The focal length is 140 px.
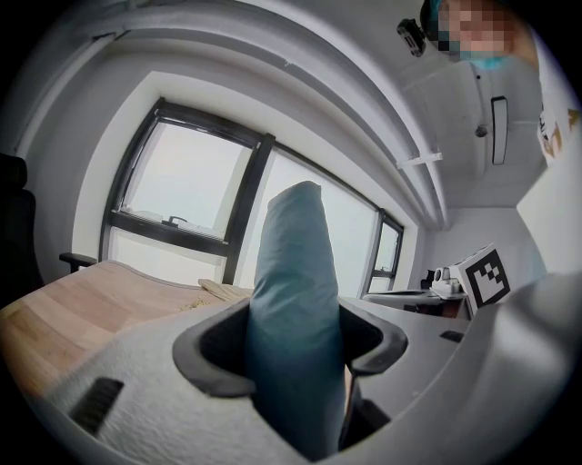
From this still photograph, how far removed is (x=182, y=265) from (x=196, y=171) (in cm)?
65.0

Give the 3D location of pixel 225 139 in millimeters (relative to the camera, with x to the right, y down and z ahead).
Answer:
(-464, -660, 820)

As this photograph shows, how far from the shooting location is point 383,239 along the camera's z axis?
1.885 meters

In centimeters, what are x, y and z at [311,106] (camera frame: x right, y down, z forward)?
(14.9, -90.5, 78.5)

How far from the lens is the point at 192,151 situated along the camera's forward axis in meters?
0.756

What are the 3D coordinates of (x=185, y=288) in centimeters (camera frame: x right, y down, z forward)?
(-44.4, 24.0, 46.8)

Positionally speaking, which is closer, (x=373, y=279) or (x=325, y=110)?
(x=325, y=110)

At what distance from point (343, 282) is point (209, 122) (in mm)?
1997

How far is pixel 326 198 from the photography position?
4.376ft

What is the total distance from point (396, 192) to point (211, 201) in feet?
6.340

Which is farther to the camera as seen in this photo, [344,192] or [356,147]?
[344,192]

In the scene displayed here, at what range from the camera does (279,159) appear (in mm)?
1084

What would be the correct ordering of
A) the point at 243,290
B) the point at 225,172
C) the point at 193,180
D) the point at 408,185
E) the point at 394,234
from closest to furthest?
the point at 243,290 < the point at 193,180 < the point at 225,172 < the point at 408,185 < the point at 394,234

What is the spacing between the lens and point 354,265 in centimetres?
159.6

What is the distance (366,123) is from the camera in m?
0.803

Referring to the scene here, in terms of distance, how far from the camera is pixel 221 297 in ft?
1.650

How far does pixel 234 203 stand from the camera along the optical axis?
2.815 feet

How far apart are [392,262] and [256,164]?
102.66 inches

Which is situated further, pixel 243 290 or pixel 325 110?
pixel 325 110

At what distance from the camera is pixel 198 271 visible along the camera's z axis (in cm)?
81.7

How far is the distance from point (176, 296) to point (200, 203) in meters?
0.640

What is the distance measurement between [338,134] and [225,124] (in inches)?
33.83

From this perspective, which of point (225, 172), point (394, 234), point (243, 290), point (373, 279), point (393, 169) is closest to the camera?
point (243, 290)
